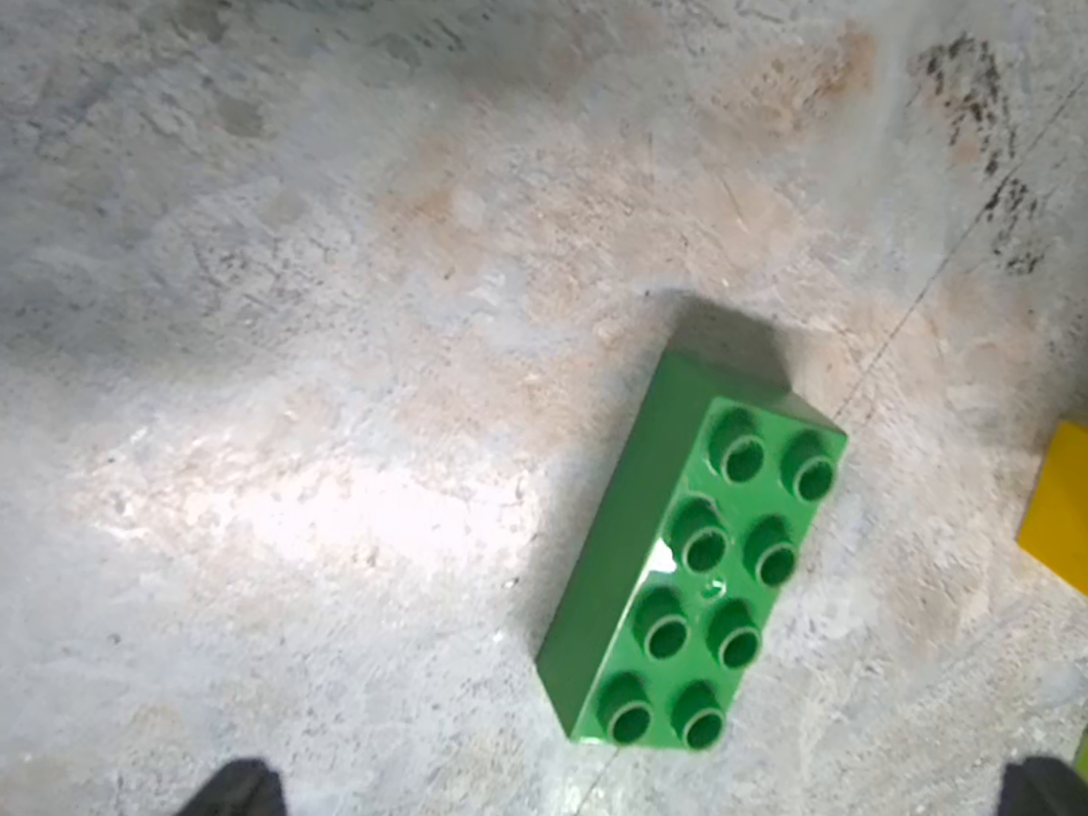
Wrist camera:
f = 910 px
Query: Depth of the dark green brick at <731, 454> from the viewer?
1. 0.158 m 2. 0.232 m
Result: 1
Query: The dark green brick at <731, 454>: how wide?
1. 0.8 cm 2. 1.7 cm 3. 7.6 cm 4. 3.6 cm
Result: 4
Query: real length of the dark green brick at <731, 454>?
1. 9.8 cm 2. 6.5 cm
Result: 2
